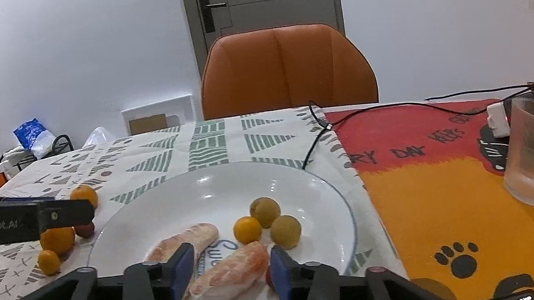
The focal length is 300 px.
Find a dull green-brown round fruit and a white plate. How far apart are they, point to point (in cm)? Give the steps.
Dull green-brown round fruit: pixel (263, 208), depth ≈ 24.9 cm
White plate: pixel (218, 194), depth ≈ 29.6 cm
Difference in the image plane ≈ 4.0 cm
Depth difference = 29.6 − 24.9 = 4.7 cm
Total distance = √(difference in the image plane² + depth difference²) = √(4.0² + 4.7²) = 6.2 cm
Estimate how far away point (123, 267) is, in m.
0.225
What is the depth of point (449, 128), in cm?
37.7
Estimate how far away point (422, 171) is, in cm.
30.0
